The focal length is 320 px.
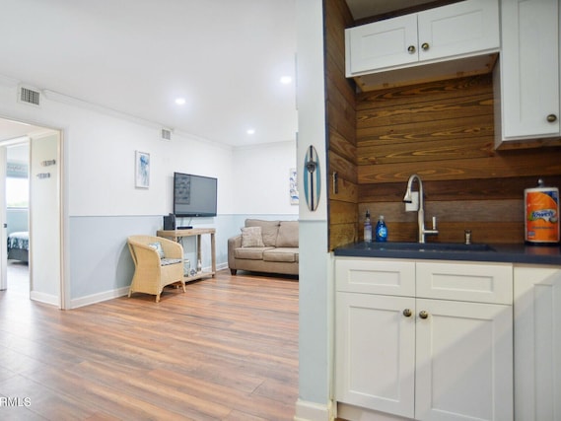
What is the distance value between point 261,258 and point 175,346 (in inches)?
111

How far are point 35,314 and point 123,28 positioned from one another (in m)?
3.16

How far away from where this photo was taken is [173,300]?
3.97 m

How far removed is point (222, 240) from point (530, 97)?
542cm

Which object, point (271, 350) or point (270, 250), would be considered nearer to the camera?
point (271, 350)

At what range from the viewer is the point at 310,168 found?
5.28 feet

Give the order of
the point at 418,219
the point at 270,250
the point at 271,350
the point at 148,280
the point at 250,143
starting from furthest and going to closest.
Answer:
the point at 250,143 > the point at 270,250 > the point at 148,280 > the point at 271,350 > the point at 418,219

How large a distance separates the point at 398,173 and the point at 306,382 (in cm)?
137

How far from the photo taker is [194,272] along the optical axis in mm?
5039

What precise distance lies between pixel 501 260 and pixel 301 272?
881 mm

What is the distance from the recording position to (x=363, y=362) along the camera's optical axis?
158cm

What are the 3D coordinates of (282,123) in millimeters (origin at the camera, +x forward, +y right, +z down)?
(4955, 25, -1356)

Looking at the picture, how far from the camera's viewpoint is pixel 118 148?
166 inches

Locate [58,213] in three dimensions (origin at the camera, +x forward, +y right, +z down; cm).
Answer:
(365, -263, 4)

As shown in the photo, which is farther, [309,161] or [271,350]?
[271,350]

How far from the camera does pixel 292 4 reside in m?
2.14

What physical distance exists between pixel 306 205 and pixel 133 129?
3.75 meters

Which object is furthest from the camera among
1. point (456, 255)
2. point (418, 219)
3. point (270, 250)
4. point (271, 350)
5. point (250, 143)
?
point (250, 143)

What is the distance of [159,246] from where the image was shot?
14.3 ft

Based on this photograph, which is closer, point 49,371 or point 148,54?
point 49,371

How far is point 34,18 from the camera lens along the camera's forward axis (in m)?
2.17

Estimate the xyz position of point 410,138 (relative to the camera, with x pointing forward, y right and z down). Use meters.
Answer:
(2.07, 0.83, -0.46)

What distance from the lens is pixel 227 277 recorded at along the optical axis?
17.7ft
